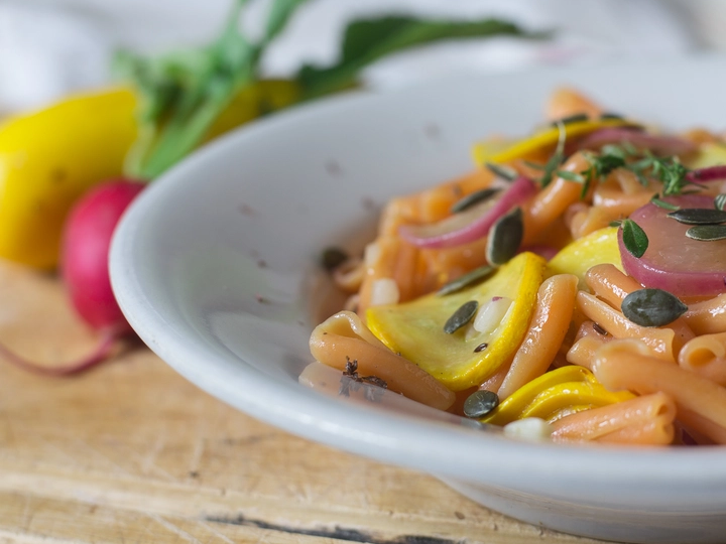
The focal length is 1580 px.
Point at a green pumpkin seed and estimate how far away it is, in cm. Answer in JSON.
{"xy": [702, 216], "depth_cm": 31.2}
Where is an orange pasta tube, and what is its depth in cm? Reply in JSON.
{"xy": [685, 392], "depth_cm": 28.4}
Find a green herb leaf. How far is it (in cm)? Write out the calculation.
Location: (388, 42)
Edges: (296, 75), (514, 24)
Size in pixels = sqrt((514 - 296)^2 + (75 - 24)^2) = 224 px
True size: about 6.6 cm
Depth = focal length * true size / size in pixels = 1580 * 6.6 / 224 = 46.6 cm
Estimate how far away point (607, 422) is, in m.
0.28
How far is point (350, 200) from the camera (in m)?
0.40
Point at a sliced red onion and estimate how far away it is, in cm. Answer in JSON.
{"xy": [703, 256], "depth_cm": 30.4}
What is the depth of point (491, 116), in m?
0.43
